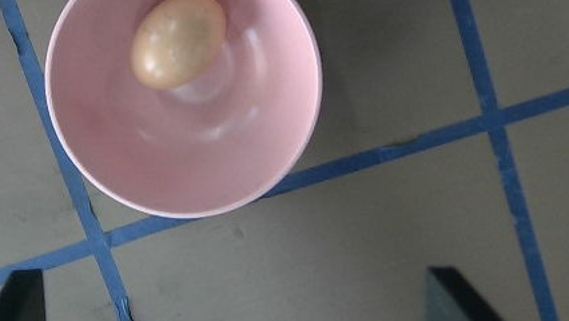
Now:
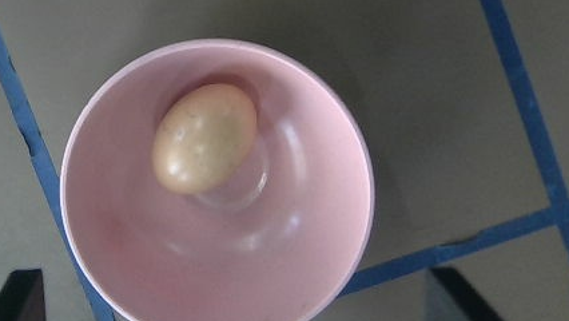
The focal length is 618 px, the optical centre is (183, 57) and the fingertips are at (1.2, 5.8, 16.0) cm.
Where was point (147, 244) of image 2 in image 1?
[123, 133]
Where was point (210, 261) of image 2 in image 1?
[178, 149]
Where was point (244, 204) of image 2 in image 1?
[211, 101]
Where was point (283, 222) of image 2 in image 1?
[244, 116]
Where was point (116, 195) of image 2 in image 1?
[97, 89]
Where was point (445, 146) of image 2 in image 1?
[391, 58]
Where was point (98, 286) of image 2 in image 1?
[77, 164]
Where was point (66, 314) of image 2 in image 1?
[47, 200]
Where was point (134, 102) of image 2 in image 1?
[115, 4]
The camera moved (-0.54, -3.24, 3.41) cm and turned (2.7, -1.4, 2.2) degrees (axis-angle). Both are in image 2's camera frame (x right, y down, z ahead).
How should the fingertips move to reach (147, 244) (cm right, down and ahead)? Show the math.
In image 1: (123, 133)
Lens distortion: small
Without the rotation = (123, 133) rotated by (-2.7, 1.4, -2.2) degrees = (141, 165)
Shift in y = 165 - 244 = -79 px
Pixels from centre = 165 - 57 = 108 px
Depth = (focal length * move down - pixels from centre * move ahead) / shift = (618 * (-3.24) - 108 * 3.41) / (-79) = (-2002.32 - 368.28) / (-79) = -2370.6 / (-79) = 30.0 cm
Right of the camera = (x - centre x) * depth / focal length = (147 - 183) * 30.0 / 618 = -1.7 cm
Down from the camera = (y - centre y) * depth / focal length = (244 - 57) * 30.0 / 618 = 9.1 cm
Offset = (right, down, depth) - fingertips = (-1.7, 9.1, 30.0) - (1.2, 5.8, 16.0) = (-2.9, 3.3, 14.0) cm
Would closing now pinch that exact spot? no
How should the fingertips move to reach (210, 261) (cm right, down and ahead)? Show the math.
In image 1: (178, 149)
Lens distortion: small
Without the rotation = (178, 149) rotated by (-2.7, 1.4, -2.2) degrees = (197, 179)
Shift in y = 179 - 261 = -82 px
Pixels from centre = 179 - 57 = 122 px
Depth = (focal length * move down - pixels from centre * move ahead) / shift = (618 * (-3.24) - 122 * 3.41) / (-82) = (-2002.32 - 416.02) / (-82) = -2418.34 / (-82) = 29.5 cm
Right of the camera = (x - centre x) * depth / focal length = (210 - 183) * 29.5 / 618 = 1.3 cm
Down from the camera = (y - centre y) * depth / focal length = (261 - 57) * 29.5 / 618 = 9.7 cm
Offset = (right, down, depth) - fingertips = (1.3, 9.7, 29.5) - (1.2, 5.8, 16.0) = (0.1, 3.9, 13.5) cm
Would closing now pinch that exact spot? no
